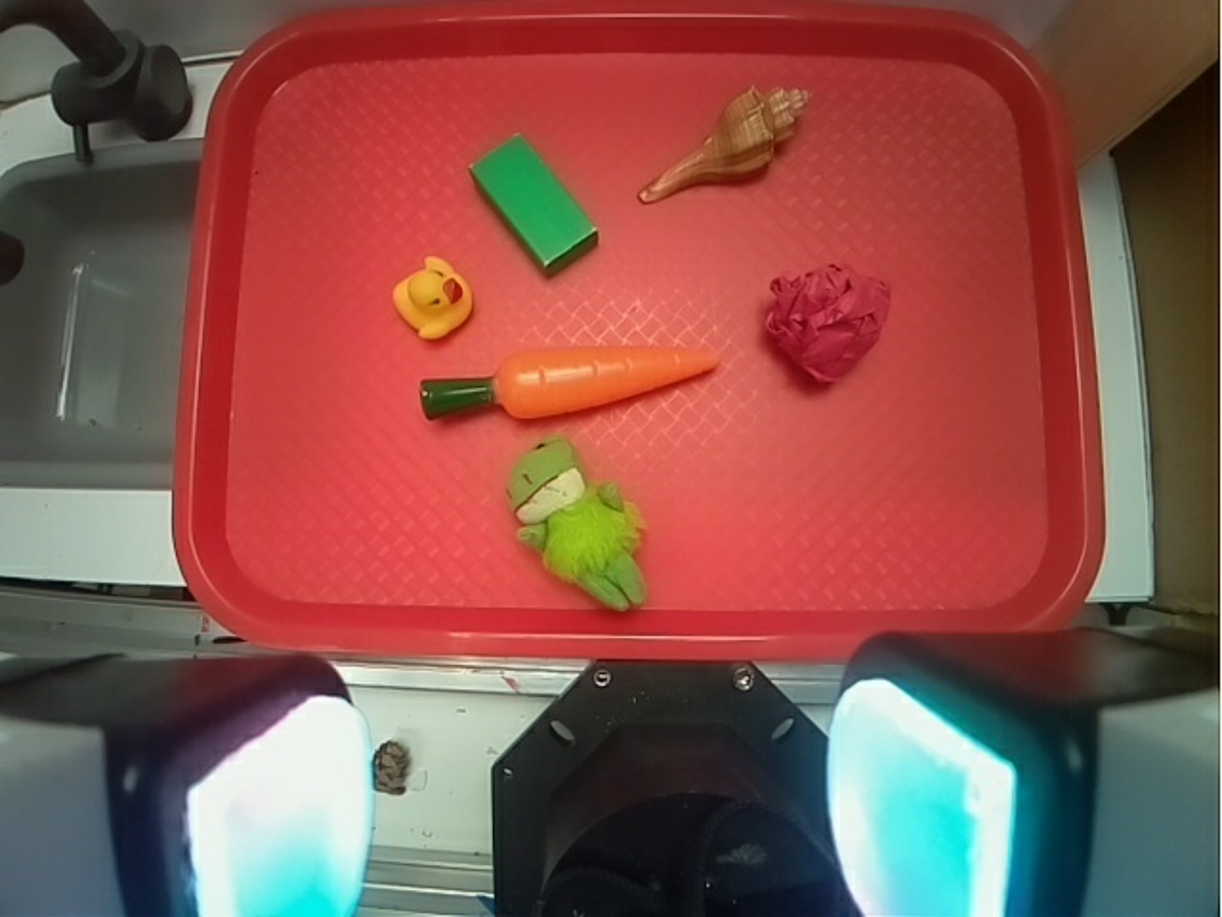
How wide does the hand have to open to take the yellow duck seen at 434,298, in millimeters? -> roughly 33 millimeters
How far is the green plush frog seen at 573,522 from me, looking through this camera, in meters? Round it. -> roughly 0.25 meters
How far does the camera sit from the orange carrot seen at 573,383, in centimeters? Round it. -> roughly 27 centimeters
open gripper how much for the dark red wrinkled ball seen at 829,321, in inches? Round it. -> roughly 2 inches
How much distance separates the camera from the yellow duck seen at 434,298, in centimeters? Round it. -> roughly 28 centimeters
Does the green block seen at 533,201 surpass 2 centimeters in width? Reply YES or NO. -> YES
